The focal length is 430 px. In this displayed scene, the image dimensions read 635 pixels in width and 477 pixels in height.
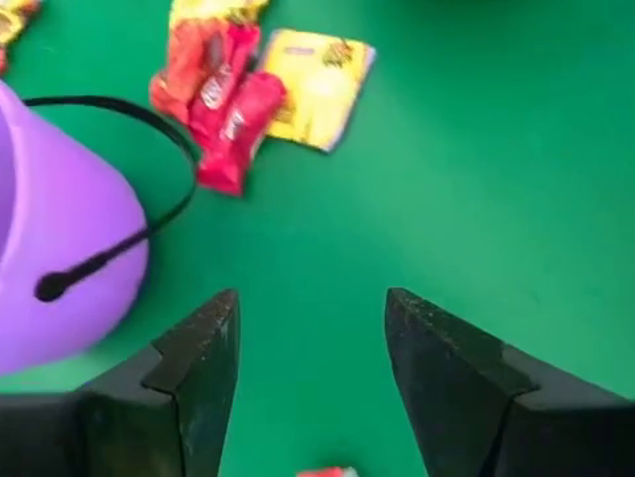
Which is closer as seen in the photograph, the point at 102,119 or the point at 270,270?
the point at 270,270

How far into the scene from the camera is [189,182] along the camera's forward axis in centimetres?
30.9

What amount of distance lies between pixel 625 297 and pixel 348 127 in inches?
7.16

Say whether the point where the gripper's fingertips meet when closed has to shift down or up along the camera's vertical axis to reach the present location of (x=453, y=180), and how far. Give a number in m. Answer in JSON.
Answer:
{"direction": "up", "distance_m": 0.053}

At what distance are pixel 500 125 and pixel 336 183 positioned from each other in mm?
104

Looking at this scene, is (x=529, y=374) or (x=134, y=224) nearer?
(x=529, y=374)

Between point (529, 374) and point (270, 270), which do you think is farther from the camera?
point (270, 270)

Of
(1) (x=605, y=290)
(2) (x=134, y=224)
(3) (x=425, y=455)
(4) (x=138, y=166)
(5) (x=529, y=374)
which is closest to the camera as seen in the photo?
(5) (x=529, y=374)

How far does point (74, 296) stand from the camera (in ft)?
0.696

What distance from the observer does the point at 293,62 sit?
0.301 metres

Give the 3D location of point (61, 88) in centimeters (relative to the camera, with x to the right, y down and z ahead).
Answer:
(-22.5, -13.2, 35.4)

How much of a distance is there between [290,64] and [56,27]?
24.2cm

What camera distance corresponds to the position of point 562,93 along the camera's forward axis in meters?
0.266

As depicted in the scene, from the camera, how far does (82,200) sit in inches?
8.43

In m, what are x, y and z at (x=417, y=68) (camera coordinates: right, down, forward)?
(0.065, -0.112, 0.288)

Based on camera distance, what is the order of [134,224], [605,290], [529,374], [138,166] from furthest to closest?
[138,166] > [134,224] > [605,290] > [529,374]

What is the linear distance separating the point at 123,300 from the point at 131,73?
193 millimetres

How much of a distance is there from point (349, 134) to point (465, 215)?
0.294 feet

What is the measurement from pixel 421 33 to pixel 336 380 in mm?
231

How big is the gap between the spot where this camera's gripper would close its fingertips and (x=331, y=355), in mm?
166

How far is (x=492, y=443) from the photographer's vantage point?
6.6 cm

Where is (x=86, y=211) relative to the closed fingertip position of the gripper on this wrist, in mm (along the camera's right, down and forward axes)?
(-122, -32, 106)

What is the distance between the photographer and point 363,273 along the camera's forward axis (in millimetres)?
272

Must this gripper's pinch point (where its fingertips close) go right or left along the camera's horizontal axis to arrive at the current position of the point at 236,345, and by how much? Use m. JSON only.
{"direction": "left", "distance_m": 0.018}

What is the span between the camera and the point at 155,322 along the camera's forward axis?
29.5cm

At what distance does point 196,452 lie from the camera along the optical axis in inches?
2.65

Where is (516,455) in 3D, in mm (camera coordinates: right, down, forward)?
(27, 29, 61)
